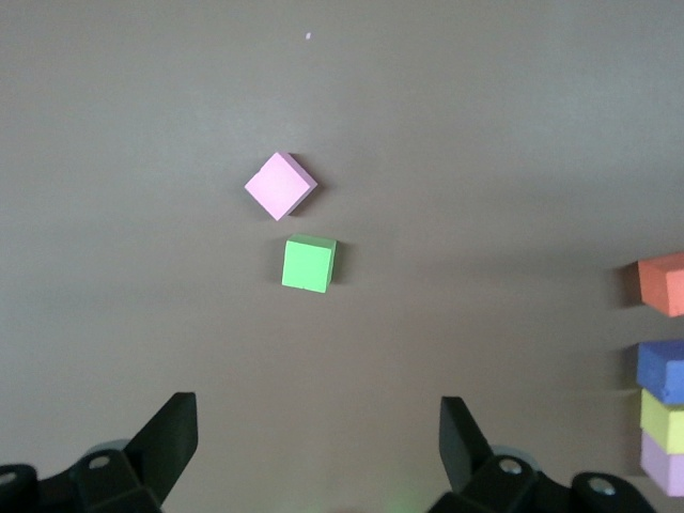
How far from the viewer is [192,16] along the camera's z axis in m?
0.540

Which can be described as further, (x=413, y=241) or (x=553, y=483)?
(x=413, y=241)

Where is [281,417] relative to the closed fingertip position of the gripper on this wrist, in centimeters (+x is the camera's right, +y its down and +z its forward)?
(-9.2, 18.8, 49.9)

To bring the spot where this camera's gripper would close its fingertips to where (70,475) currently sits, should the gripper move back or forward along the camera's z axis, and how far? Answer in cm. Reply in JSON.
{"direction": "back", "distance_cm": 6.2}

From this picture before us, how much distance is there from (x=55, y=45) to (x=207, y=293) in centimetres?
39.9

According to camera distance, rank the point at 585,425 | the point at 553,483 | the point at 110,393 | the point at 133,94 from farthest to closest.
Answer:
the point at 110,393 → the point at 585,425 → the point at 133,94 → the point at 553,483

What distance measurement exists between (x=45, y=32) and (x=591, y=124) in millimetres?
738

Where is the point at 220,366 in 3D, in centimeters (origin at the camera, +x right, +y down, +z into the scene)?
(-19.7, 16.5, 65.2)

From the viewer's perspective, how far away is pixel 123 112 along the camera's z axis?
22.69 inches

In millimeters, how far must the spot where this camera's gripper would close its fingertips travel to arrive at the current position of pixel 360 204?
434

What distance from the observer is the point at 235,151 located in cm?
57.4

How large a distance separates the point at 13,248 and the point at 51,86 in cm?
25.7

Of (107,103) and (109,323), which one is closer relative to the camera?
(107,103)

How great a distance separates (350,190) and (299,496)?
20.29 inches

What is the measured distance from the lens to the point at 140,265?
62.6 centimetres

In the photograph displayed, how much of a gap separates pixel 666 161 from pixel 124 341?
2.681ft

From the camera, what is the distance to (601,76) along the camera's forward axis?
511 mm

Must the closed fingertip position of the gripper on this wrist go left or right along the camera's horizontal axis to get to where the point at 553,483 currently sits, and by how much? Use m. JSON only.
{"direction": "right", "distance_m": 0.065}

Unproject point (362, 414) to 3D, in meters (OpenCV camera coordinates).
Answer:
(0.027, 0.239, 0.647)

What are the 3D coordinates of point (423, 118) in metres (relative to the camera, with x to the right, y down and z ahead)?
(0.103, -0.187, 0.541)

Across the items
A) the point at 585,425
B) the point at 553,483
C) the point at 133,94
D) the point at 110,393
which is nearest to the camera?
the point at 553,483

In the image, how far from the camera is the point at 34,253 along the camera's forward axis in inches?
25.11

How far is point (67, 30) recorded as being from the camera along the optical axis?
55.9 centimetres

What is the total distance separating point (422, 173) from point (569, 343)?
1.059 ft

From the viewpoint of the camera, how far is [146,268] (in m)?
0.626

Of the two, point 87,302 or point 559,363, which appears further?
point 87,302

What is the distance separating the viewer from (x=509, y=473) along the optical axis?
0.102 meters
